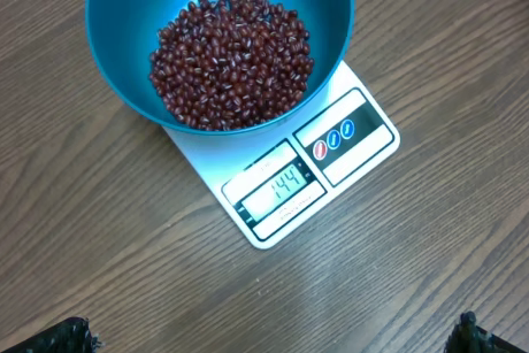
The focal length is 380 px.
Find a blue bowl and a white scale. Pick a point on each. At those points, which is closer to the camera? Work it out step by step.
Blue bowl: pixel (127, 22), depth ≈ 26.4 cm
White scale: pixel (275, 171), depth ≈ 30.1 cm
Compare the depths: 26.4 < 30.1
Closer: blue bowl
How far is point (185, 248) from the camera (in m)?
0.313
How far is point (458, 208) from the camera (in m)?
0.317
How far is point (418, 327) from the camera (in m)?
0.306
